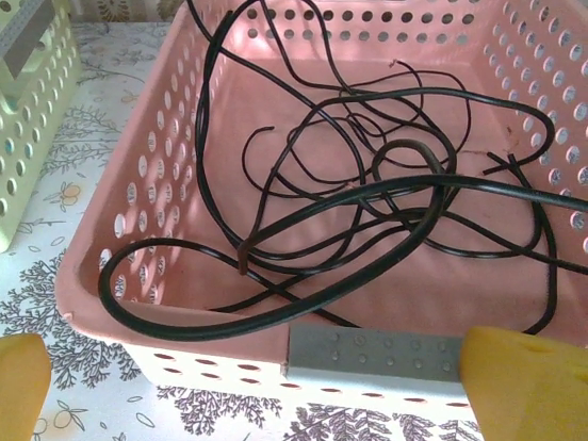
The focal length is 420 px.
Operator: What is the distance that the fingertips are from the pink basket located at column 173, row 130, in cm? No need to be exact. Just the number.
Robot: 14
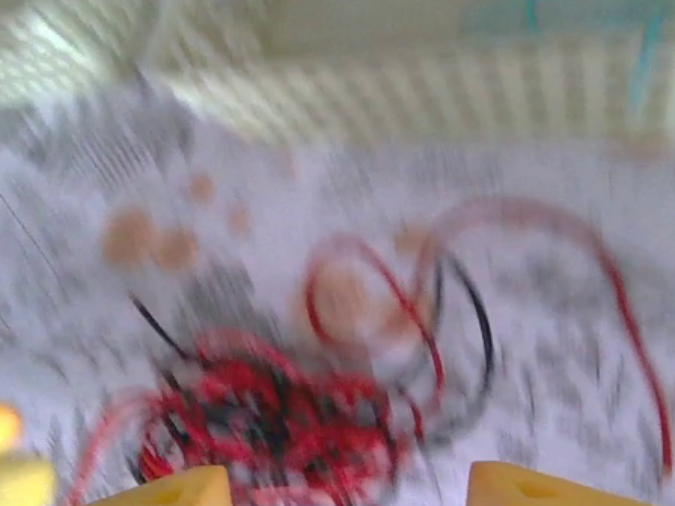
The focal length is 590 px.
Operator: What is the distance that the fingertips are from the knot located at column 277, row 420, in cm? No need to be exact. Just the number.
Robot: 18
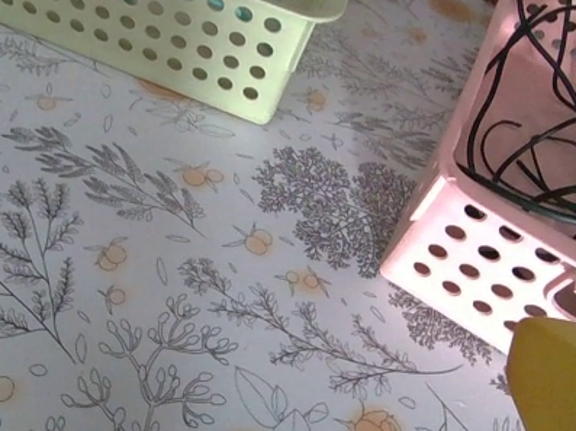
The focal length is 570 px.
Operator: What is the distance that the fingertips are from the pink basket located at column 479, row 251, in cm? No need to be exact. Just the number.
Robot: 17
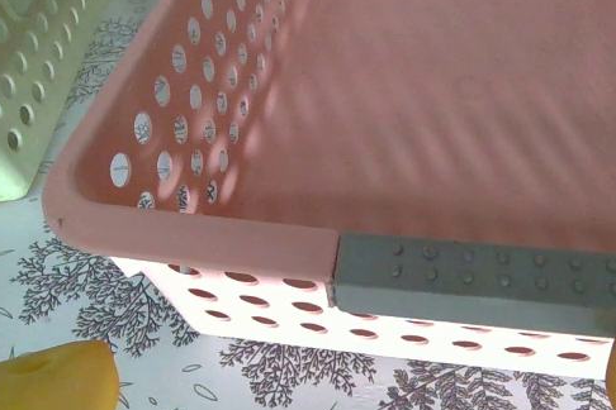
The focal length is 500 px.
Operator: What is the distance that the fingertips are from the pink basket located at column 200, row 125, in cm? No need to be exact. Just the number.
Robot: 10
